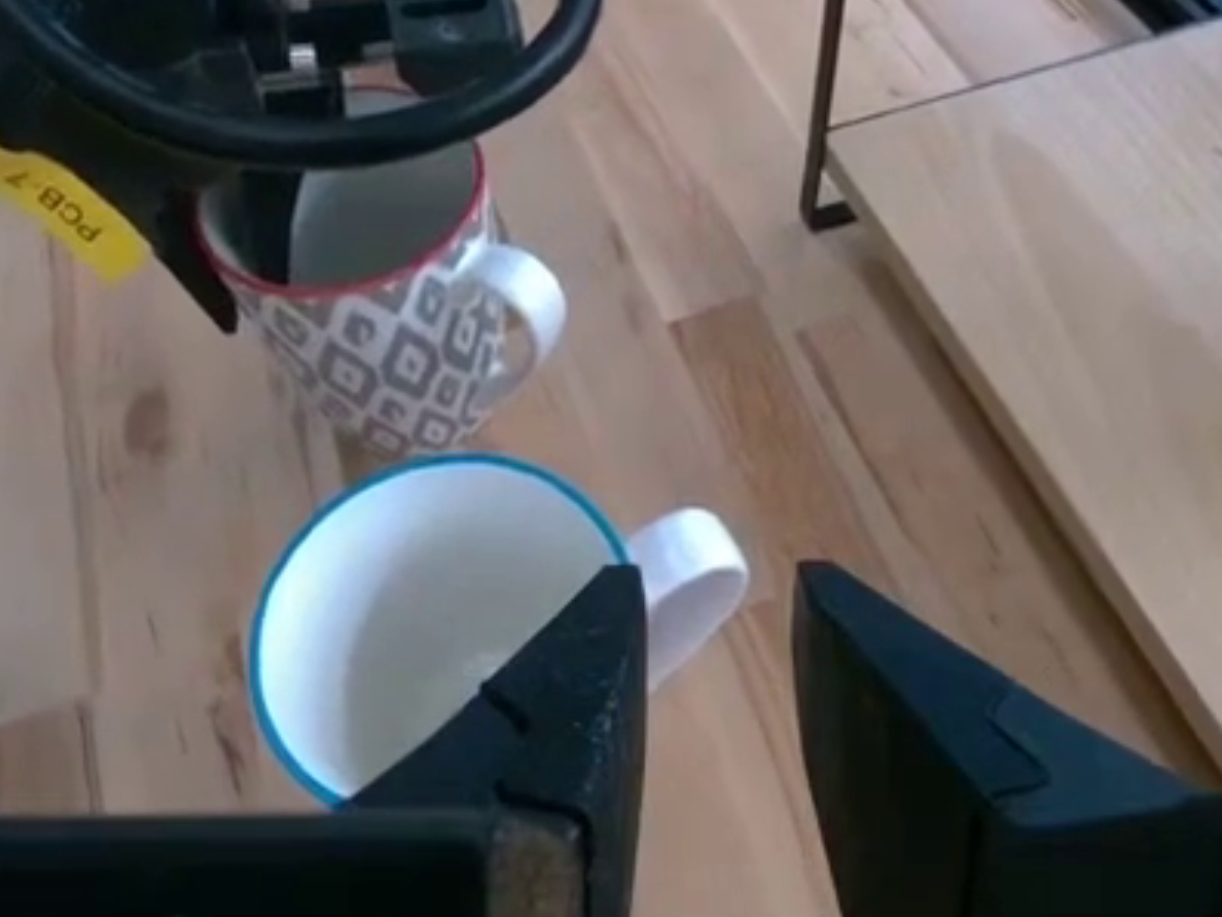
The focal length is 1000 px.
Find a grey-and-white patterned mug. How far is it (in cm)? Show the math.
Position in the image: (405, 288)
Endpoints: (274, 355), (496, 221)
Apparent span = √((496 - 274)² + (355 - 221)²) = 259 px
True span ≈ 7.5 cm
Distance from the camera = focal length × true span / apparent span = 1000 × 7.5 / 259 = 29.0 cm
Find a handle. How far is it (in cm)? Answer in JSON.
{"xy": [686, 554], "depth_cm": 23.5}
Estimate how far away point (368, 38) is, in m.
0.252
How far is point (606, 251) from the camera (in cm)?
41.0
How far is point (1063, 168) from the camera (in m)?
0.361
